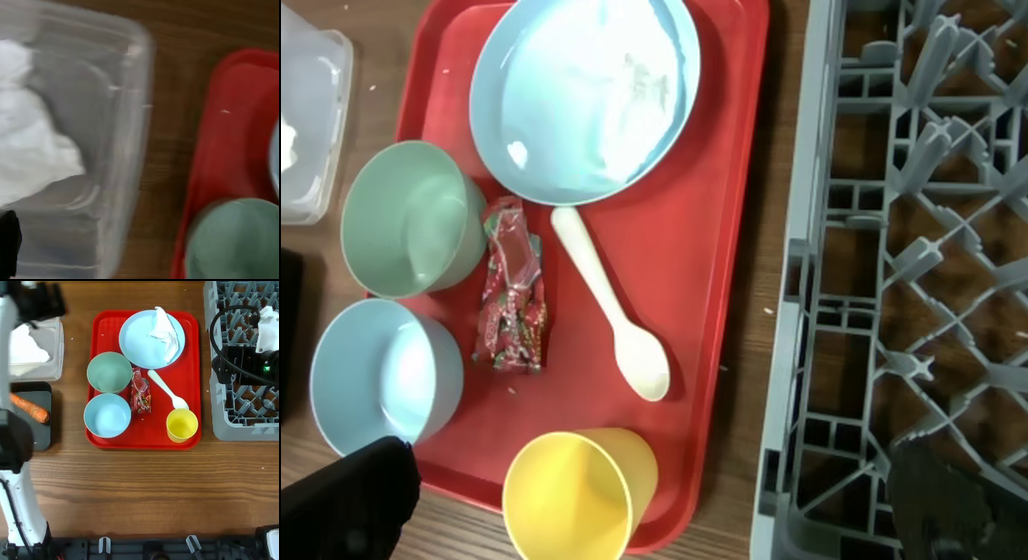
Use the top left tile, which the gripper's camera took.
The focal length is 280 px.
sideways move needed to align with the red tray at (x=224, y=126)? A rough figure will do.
8 cm to the right.
